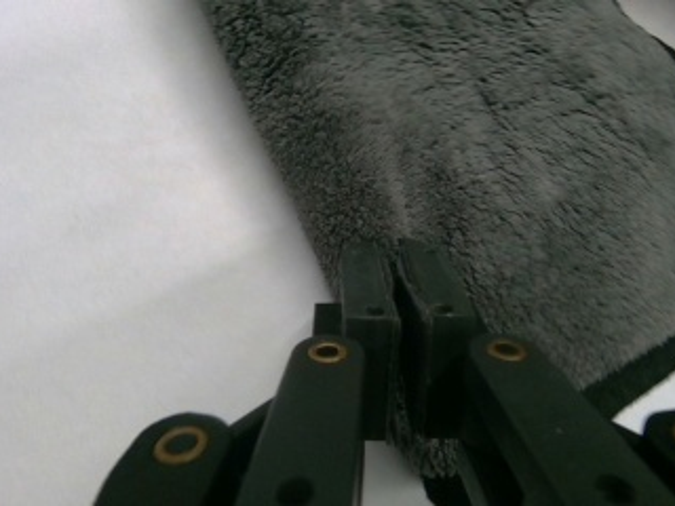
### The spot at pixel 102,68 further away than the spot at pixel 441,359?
Yep.

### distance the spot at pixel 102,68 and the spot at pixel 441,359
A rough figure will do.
12 cm.

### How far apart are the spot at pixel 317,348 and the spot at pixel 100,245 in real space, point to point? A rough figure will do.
7 cm.

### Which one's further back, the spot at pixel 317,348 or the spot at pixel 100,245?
The spot at pixel 100,245.

